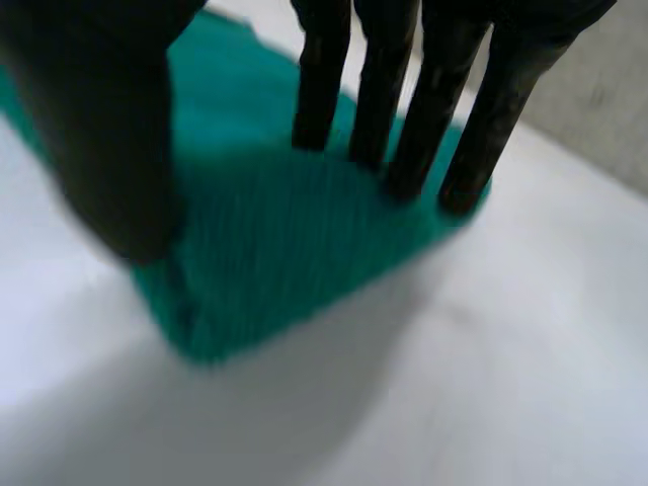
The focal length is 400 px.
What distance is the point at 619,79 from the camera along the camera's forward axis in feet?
1.661

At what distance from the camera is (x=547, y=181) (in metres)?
0.432

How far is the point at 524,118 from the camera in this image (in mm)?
581

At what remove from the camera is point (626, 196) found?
1.686ft

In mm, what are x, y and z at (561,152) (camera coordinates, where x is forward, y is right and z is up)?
(552, 336, 122)

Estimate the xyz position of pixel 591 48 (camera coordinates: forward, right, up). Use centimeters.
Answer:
(51.3, 35.2, 24.9)

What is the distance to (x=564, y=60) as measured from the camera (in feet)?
1.753

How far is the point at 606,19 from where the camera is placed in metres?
0.497

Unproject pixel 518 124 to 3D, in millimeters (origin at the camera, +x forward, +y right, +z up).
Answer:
(577, 289, 169)

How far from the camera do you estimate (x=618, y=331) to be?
238 mm

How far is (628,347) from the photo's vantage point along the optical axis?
0.229 meters

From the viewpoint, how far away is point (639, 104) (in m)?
0.502
